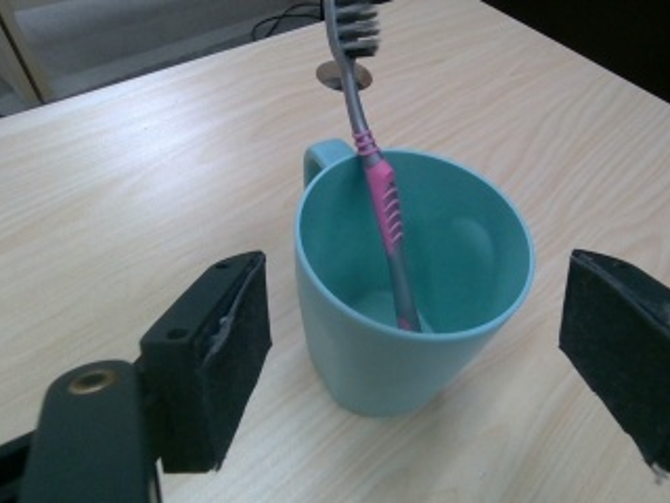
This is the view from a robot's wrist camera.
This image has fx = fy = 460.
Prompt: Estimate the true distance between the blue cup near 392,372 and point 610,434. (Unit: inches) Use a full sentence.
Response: Measured point to point, the blue cup near 392,372 and point 610,434 are 5.7 inches apart.

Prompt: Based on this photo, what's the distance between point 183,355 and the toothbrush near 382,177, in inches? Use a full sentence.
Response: A straight line from point 183,355 to the toothbrush near 382,177 would be 4.9 inches long.

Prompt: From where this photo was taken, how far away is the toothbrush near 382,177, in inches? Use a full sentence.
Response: From the look of it, the toothbrush near 382,177 is 6.9 inches from the camera.

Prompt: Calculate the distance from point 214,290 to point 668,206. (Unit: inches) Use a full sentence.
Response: The vector from point 214,290 to point 668,206 has a length of 14.8 inches.

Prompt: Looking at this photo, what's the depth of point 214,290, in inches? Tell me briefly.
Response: The range from the camera to point 214,290 is 3.2 inches.

